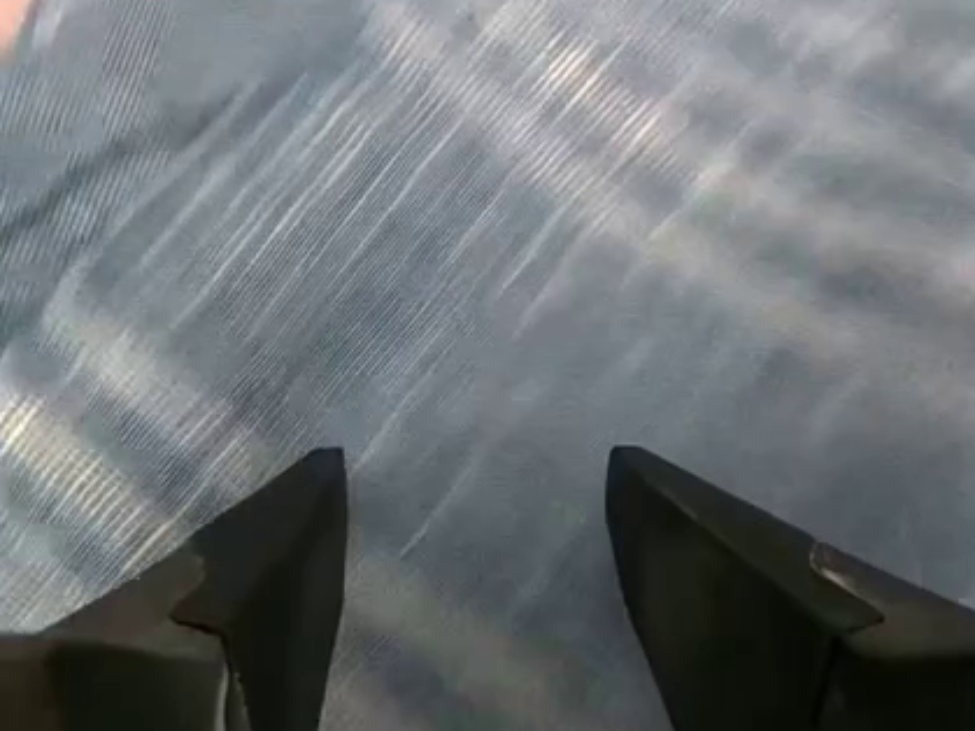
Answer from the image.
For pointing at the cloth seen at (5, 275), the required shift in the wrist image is up.
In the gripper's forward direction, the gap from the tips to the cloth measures 10 mm.
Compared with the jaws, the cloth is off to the left.
